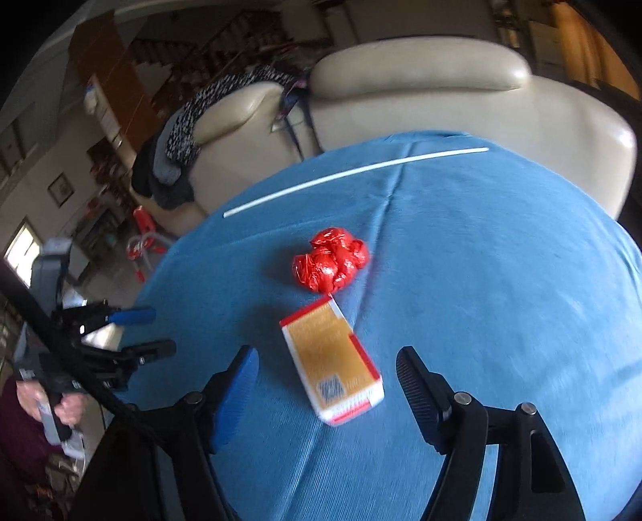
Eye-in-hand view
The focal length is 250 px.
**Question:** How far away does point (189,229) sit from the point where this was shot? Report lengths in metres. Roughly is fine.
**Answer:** Around 1.52 m

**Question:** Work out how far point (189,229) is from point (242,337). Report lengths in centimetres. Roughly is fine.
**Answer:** Around 159 cm

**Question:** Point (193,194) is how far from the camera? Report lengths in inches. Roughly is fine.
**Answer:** Around 39 in

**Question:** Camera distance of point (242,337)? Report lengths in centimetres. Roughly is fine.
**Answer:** Around 25 cm

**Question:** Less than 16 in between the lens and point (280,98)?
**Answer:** Nope

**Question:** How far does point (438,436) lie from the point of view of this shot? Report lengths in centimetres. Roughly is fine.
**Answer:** Around 6 cm

